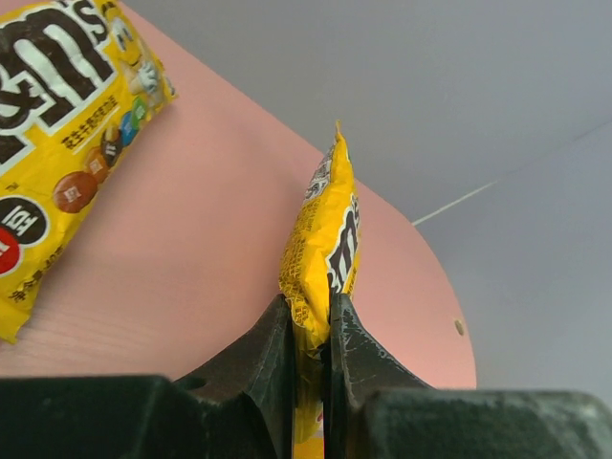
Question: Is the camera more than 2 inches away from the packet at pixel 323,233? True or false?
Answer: true

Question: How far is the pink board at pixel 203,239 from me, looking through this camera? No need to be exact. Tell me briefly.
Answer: 7 inches or so.

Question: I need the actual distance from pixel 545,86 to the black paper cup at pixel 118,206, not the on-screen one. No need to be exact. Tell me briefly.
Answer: I can't answer that: there isn't a black paper cup in the photo.

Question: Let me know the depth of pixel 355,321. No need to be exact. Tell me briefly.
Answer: Its depth is about 4 inches.

